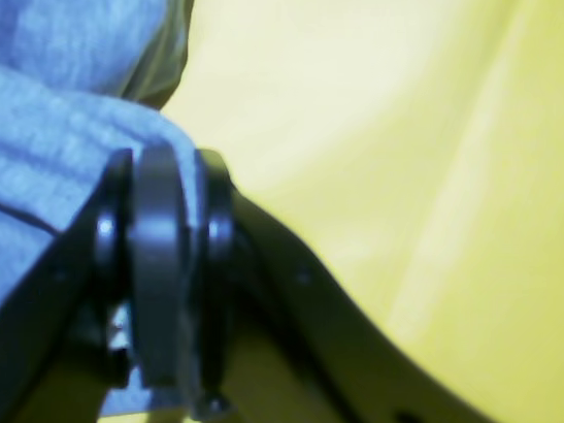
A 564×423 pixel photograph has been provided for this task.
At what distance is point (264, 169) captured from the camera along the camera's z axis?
215 millimetres

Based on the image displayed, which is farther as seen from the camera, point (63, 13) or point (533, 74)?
point (533, 74)

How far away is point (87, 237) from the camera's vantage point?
8.6 cm

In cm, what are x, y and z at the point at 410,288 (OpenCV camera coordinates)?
(4.6, 2.8, 22.2)

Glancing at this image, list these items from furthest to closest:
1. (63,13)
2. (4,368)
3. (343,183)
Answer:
(343,183) → (63,13) → (4,368)

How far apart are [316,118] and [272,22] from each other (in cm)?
4.2

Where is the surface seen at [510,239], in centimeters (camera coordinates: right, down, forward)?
(8.5, 1.1, 23.6)

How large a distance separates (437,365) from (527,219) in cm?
6.8

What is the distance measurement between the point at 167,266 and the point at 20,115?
8.3 centimetres

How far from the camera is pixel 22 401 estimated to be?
0.06 m

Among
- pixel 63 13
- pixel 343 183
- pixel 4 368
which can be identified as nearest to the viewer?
pixel 4 368

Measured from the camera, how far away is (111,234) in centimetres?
9.0

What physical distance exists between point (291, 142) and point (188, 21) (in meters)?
0.06

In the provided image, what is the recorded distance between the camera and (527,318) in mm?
231

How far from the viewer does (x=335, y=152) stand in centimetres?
22.4

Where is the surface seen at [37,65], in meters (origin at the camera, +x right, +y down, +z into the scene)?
(-0.073, -0.044, 0.159)

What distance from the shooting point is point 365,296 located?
21.7 centimetres

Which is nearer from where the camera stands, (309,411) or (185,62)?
(309,411)

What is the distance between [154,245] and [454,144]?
17.5 centimetres

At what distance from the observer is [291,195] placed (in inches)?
8.49

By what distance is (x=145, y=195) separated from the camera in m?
0.09

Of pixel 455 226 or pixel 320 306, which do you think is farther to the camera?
pixel 455 226

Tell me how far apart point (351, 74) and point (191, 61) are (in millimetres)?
63
